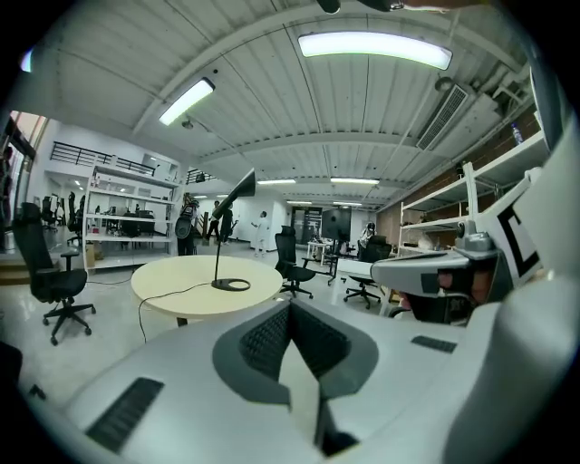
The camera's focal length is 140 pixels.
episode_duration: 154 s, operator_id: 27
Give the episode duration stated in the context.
154 s
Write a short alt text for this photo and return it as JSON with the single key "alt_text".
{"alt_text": "Fisheye view of a bright workshop-like office with a round table, office chairs, shelving and a white ceiling with long lights"}
Estimate how far from the lens the lamp located at (238, 192) is.
Roughly 0.68 m.
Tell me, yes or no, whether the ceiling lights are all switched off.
No
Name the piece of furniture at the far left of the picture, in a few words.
A black office chair
